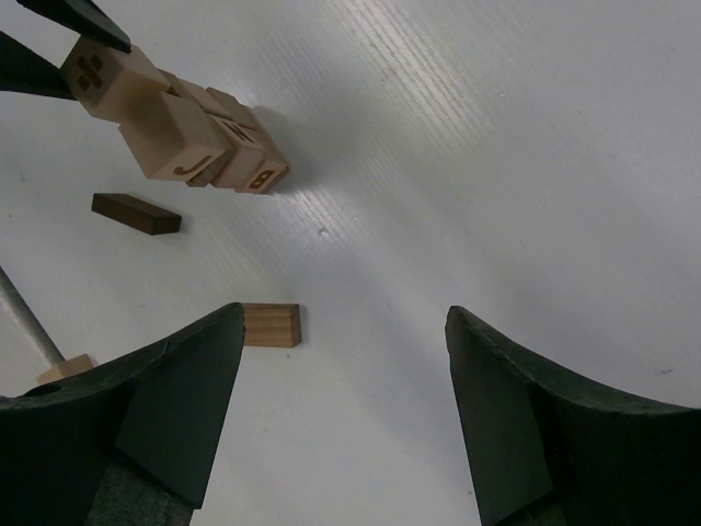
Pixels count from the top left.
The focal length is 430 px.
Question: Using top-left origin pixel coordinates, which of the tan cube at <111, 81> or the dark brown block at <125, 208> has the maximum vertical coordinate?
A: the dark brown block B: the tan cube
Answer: A

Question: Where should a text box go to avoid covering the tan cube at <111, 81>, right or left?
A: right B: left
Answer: A

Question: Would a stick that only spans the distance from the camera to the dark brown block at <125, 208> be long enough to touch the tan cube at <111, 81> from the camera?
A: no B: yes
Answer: B

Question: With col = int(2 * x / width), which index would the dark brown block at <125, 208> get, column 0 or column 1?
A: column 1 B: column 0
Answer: B

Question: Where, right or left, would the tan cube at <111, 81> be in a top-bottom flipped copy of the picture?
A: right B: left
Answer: B

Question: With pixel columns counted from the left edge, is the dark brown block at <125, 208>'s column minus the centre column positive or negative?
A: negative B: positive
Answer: A

